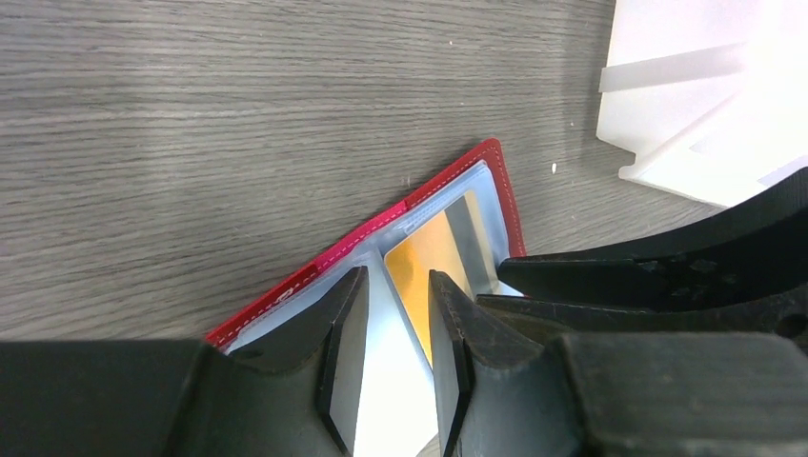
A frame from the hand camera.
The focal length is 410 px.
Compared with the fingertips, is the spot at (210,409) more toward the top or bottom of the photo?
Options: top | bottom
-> bottom
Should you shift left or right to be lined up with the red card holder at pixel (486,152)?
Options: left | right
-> right
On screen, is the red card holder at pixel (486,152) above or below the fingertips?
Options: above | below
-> above
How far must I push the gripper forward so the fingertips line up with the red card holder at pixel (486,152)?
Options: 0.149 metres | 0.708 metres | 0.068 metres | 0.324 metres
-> 0.068 metres
